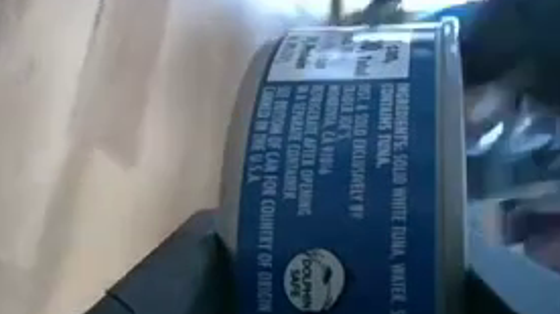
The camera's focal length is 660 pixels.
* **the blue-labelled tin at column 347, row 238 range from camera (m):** 0.080
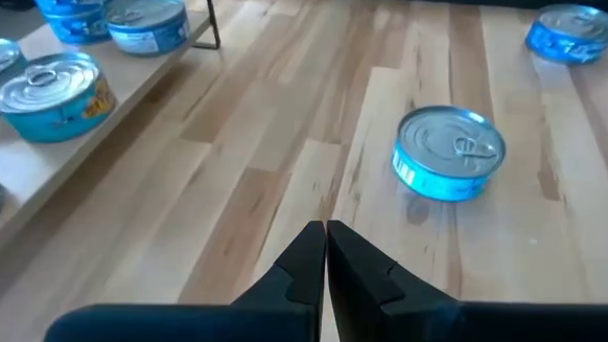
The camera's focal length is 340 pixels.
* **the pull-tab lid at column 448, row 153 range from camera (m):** 0.273
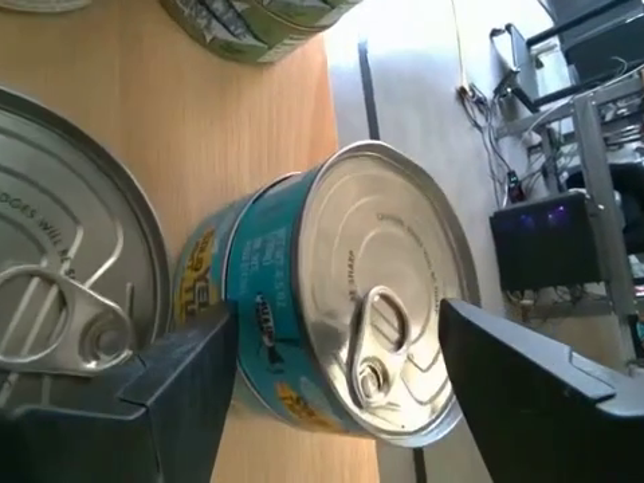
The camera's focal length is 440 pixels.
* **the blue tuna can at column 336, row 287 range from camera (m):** 0.106
